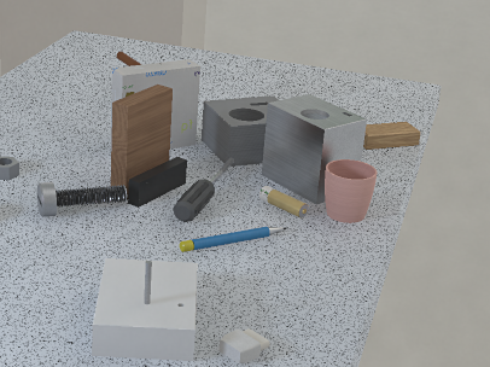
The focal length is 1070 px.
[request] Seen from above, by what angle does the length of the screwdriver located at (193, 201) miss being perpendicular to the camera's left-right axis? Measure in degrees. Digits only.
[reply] 16
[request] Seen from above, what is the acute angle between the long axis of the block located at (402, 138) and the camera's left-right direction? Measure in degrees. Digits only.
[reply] 22
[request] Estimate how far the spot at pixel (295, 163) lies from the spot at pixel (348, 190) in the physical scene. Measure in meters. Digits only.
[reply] 0.080
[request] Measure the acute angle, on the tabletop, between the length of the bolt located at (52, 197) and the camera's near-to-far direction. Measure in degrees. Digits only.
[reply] 68
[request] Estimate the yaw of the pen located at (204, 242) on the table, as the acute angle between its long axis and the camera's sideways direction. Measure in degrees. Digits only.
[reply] 28
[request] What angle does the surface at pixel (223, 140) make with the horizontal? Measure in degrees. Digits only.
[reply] 90
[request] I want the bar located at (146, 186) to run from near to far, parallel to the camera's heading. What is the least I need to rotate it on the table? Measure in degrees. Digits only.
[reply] 32
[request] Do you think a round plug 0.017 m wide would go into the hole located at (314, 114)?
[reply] Yes
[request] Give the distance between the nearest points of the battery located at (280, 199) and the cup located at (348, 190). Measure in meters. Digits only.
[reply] 0.017
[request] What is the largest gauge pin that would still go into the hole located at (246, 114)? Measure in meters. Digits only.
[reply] 0.037
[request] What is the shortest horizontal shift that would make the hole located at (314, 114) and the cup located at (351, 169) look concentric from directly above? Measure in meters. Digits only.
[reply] 0.065
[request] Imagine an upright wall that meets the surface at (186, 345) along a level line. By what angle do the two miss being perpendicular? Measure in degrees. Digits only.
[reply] 90
